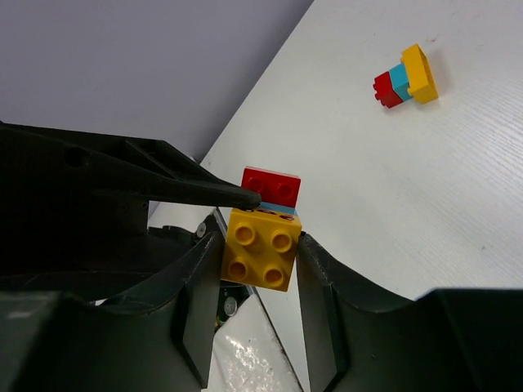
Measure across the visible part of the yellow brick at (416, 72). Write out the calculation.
True size ~ 6.9 cm
Endpoints: (409, 47), (426, 102)
Size in pixels = sqrt((426 - 409)**2 + (102 - 47)**2) = 58 px
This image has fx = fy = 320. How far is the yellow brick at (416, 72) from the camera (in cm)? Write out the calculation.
Distance from the camera = focal length * true size / size in pixels = 320 * 6.9 / 58 = 38.1 cm
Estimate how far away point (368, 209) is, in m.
0.40
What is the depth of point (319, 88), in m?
0.52
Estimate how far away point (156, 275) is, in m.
0.09
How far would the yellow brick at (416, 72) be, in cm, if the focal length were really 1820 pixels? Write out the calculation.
Distance from the camera = focal length * true size / size in pixels = 1820 * 6.9 / 58 = 216.5 cm
